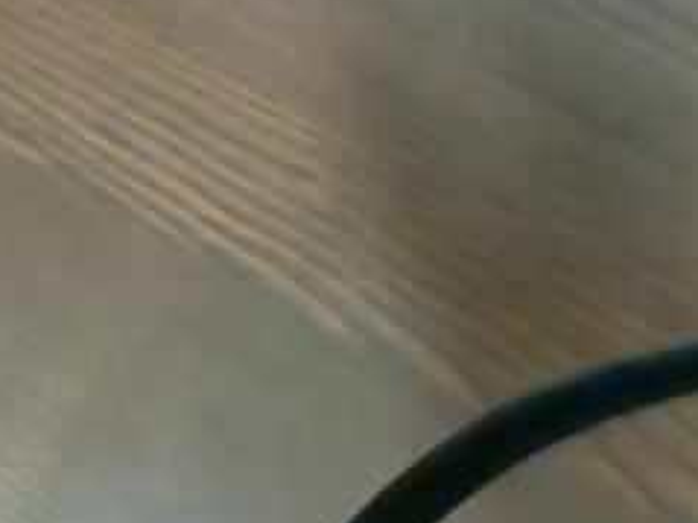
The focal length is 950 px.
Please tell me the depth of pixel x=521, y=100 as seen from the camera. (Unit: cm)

44.8

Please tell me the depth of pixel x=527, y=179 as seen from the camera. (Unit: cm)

43.5

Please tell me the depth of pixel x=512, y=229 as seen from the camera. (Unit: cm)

42.7

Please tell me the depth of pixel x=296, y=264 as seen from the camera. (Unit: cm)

41.5

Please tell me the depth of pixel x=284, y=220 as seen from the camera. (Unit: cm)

42.1

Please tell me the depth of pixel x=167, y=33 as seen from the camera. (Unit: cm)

44.8

